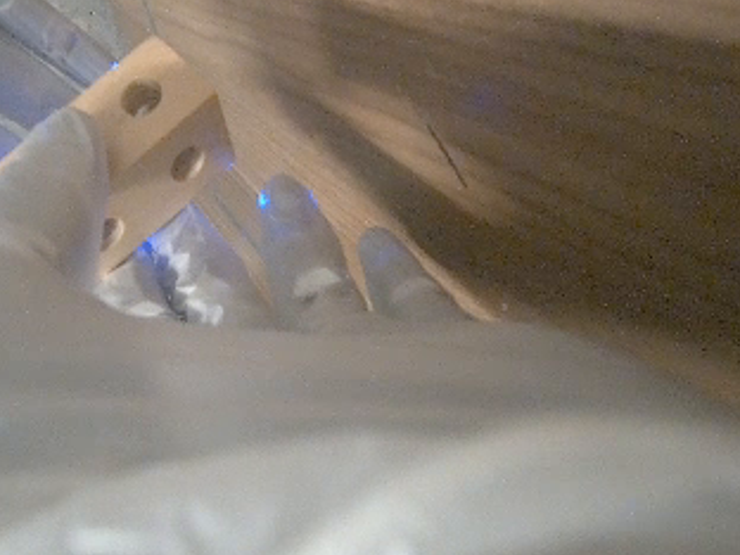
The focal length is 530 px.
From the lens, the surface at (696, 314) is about 13.1 cm away.
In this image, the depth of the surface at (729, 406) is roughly 13.3 cm.
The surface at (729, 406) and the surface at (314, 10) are 16.3 cm apart.
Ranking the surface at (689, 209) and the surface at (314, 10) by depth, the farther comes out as the surface at (314, 10).
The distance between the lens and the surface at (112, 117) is 11.9 cm.
